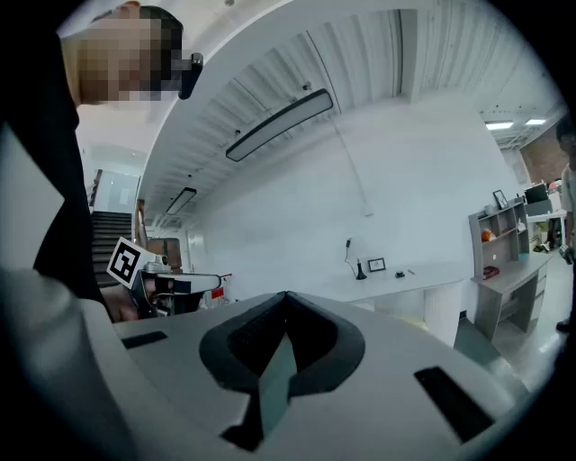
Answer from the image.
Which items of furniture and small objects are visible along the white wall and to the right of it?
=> White table, black desk lamp, picture frames, grey desk with shelves
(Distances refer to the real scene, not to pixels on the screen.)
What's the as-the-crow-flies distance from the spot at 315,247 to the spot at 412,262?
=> About 0.99 meters
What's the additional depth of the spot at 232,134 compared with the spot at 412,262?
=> About 0.42 meters
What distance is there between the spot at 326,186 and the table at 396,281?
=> About 1.11 meters
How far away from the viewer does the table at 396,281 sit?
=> About 0.79 meters
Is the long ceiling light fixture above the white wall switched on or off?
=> It appears to be off
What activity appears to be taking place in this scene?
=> Operating or demonstrating hand-held grippers
